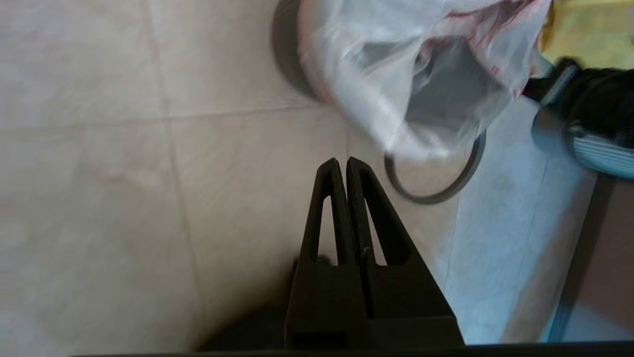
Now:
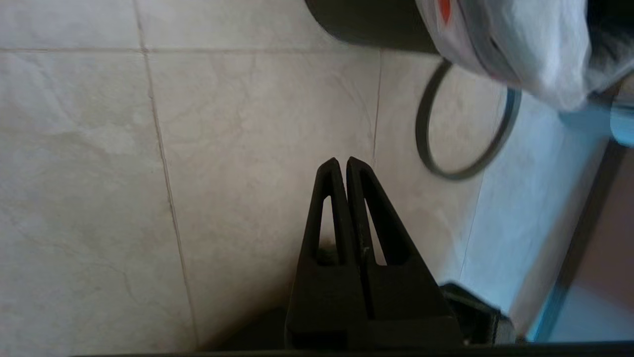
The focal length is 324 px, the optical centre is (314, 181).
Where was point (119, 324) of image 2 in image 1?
[150, 310]
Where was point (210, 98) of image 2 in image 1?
[213, 148]
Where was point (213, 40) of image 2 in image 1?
[214, 108]
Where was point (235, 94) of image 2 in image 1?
[231, 144]
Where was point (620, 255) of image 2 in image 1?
[619, 275]
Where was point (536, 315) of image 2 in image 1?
[540, 332]
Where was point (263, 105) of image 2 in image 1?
[252, 150]
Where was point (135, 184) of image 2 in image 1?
[161, 209]
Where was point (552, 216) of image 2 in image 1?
[543, 235]
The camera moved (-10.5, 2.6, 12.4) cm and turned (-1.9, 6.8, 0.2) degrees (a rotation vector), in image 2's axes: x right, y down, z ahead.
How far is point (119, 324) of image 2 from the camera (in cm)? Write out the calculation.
Match in image 1: (150, 310)
Lens distortion: small
With the camera's turn undone = (150, 310) rotated by (1.9, -6.8, -0.2) degrees = (101, 307)
Parallax in x = 101 - 119 = -18 px
Pixels from centre = 101 - 314 = -213 px
Depth = (focal length * move right - pixels from centre * move ahead) / parallax = (324 * (-10.5) - (-213) * 12.4) / (-18) = (-3402 - (-2641.2)) / (-18) = -760.8 / (-18) = 42.3 cm
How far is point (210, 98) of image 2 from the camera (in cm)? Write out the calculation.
Match in image 1: (213, 148)
Lens distortion: small
With the camera's turn undone = (213, 148) rotated by (1.9, -6.8, -0.2) degrees = (168, 136)
Parallax in x = 168 - 210 = -42 px
Pixels from centre = 168 - 314 = -146 px
Depth = (focal length * move right - pixels from centre * move ahead) / parallax = (324 * (-10.5) - (-146) * 12.4) / (-42) = (-3402 - (-1810.4)) / (-42) = -1591.6 / (-42) = 37.9 cm
